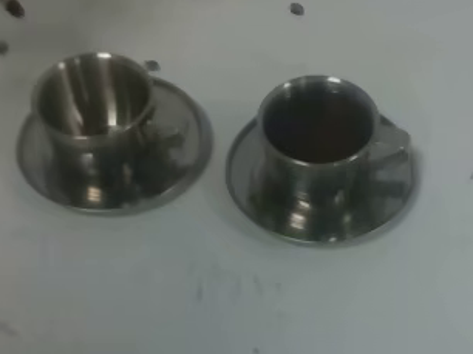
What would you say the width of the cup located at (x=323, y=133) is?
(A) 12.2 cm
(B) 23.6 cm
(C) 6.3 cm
C
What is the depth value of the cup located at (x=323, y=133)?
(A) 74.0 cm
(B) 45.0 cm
B
